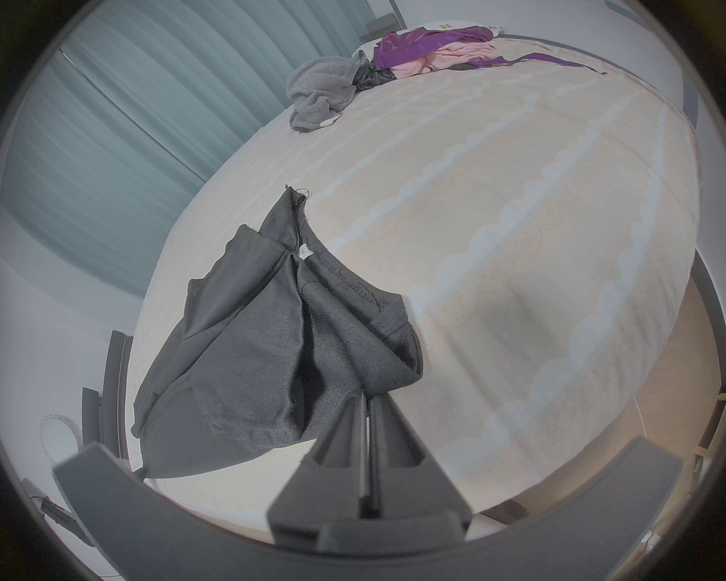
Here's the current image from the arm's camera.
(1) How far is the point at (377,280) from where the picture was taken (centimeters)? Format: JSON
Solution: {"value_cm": 12.4}
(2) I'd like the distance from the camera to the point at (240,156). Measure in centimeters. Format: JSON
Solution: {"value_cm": 62.6}
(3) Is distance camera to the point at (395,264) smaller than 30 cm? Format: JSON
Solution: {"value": true}
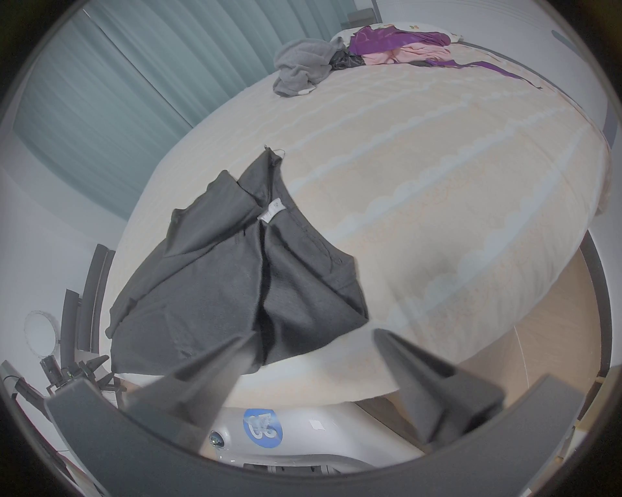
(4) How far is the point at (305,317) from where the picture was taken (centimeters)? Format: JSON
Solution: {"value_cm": 11.0}
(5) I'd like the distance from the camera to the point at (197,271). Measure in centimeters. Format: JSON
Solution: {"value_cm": 16.2}
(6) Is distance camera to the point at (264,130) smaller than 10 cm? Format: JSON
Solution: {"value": false}
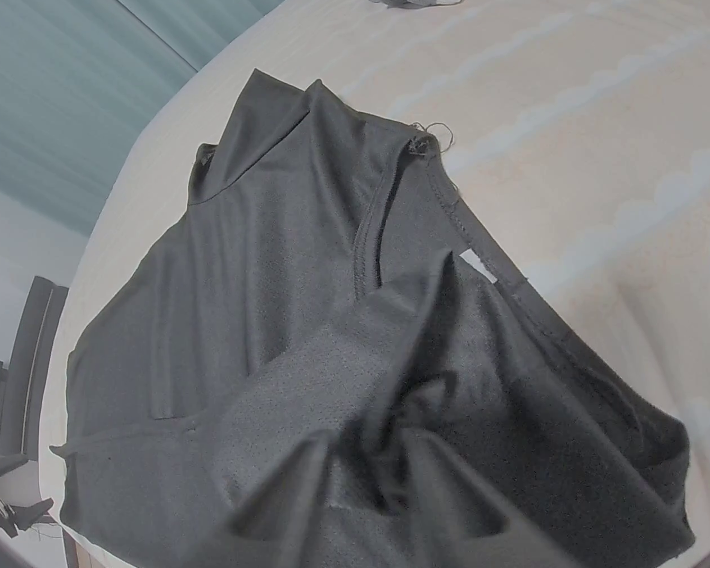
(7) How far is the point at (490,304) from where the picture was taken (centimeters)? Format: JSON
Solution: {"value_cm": 11.7}
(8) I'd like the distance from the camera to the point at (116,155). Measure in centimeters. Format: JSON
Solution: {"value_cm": 145.3}
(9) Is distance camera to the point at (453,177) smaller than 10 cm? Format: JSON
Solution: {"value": false}
